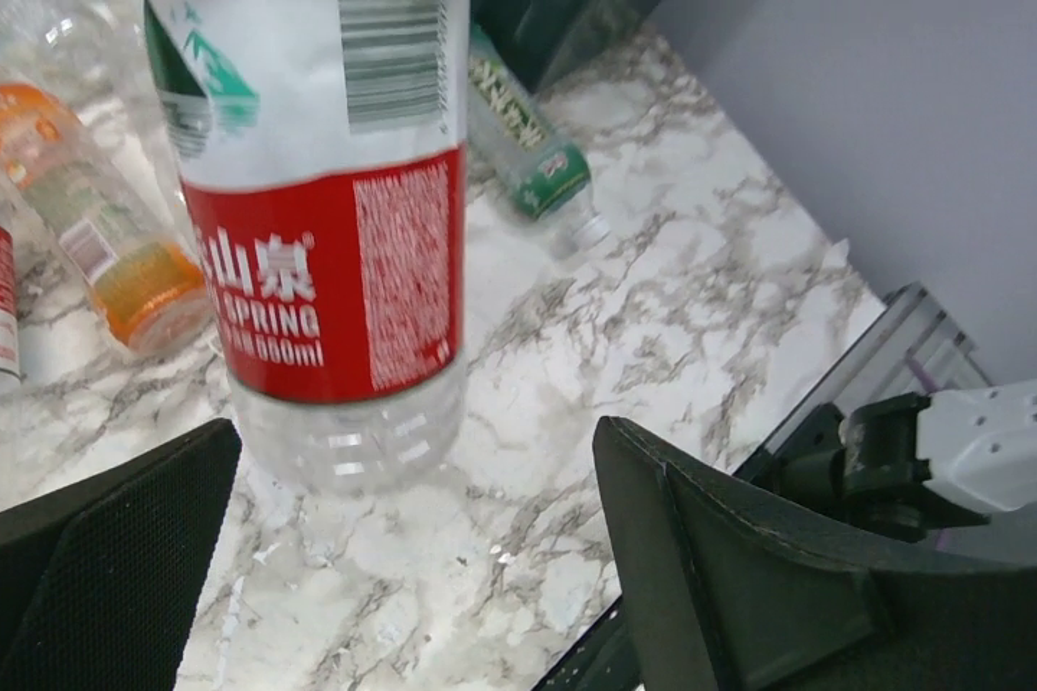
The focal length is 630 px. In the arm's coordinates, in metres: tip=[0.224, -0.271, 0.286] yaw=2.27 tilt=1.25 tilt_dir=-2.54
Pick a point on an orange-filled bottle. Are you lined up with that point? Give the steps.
Orange-filled bottle: pixel (29, 143)
Going straight down, the gripper lands at: (414, 431)
Error right in the image ≈ -0.184 m
Error up in the image ≈ 0.210 m
Image right, in the arm's axes = (cos(yaw), sin(yaw)) = (cos(2.27), sin(2.27)) = (-0.644, 0.765)
Image up, in the arm's axes = (-sin(yaw), cos(yaw)) = (-0.765, -0.644)
Move = error right × image right + error up × image up = -0.184 × (-0.644, 0.765) + 0.210 × (-0.765, -0.644) = (-0.042, -0.276) m
New position = tip + move = (0.224, -0.271) + (-0.042, -0.276) = (0.182, -0.547) m
Length of the move = √((-0.042)² + (-0.276)²) = 0.279 m
Lined up (within 0.02 m)? 0.279 ≥ 0.02, so no
